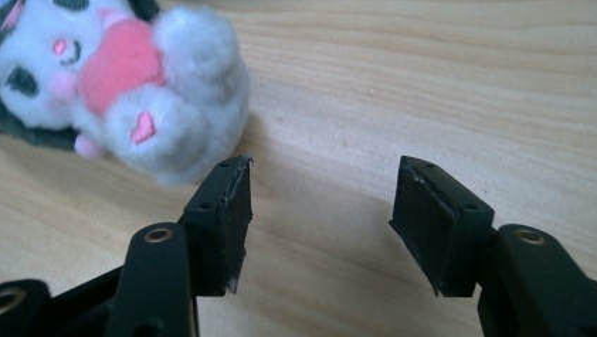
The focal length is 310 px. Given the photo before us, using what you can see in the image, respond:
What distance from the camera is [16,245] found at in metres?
0.12

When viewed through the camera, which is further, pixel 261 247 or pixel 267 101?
pixel 267 101

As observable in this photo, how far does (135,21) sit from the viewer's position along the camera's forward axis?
0.09m

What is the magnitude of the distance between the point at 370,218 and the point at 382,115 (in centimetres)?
4.4

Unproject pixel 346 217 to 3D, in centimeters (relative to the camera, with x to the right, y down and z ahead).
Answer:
(1.8, 1.8, 11.6)

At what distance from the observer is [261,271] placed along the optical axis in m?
0.11

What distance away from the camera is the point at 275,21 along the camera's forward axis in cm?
15.1

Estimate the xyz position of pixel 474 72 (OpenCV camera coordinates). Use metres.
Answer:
(0.076, -0.041, 0.133)

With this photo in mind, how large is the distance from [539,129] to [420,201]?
7.7cm

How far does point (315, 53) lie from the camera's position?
5.63 inches

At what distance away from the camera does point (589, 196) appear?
112 millimetres

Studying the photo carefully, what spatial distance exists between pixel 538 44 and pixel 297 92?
10.9 centimetres

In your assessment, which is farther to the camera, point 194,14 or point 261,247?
point 261,247

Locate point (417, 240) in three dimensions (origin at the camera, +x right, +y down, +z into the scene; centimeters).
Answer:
(3.4, 2.0, 8.7)

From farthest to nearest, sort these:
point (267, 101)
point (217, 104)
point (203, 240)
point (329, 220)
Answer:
point (267, 101)
point (329, 220)
point (217, 104)
point (203, 240)

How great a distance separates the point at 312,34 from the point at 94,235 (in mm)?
129

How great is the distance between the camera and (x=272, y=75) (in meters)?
0.14

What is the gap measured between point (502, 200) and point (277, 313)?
9.2 cm

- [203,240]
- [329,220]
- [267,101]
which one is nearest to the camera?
[203,240]

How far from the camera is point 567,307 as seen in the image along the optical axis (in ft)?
0.16

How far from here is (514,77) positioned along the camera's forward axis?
13.1cm

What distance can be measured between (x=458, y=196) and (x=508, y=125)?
0.07 metres

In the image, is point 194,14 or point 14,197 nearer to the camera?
point 194,14
